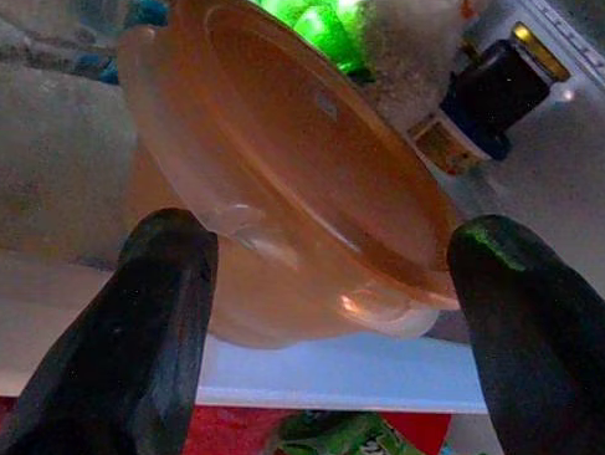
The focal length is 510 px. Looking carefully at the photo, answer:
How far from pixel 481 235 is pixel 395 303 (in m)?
0.030

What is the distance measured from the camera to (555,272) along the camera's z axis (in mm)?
77

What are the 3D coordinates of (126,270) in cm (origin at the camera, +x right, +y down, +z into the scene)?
(-2.6, 0.6, 7.6)

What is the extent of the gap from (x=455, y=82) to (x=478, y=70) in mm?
23

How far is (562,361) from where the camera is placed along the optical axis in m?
0.066

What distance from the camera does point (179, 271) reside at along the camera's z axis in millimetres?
75

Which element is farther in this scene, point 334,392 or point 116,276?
point 334,392

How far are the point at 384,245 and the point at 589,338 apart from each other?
0.188 feet

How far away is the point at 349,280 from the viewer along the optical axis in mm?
111

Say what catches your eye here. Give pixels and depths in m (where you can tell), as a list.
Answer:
- orange plastic bowl (297, 178)
- dark jar (495, 98): 0.447 m

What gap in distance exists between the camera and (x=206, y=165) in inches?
3.97

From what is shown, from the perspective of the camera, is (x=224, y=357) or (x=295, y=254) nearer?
(x=295, y=254)

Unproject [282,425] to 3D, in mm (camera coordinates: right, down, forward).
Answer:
(-13, 131, 338)

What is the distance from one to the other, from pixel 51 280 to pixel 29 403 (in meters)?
0.081

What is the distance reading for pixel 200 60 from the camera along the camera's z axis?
10.9 cm

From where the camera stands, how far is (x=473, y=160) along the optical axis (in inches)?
18.18

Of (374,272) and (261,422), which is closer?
(374,272)

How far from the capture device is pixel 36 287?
129 mm
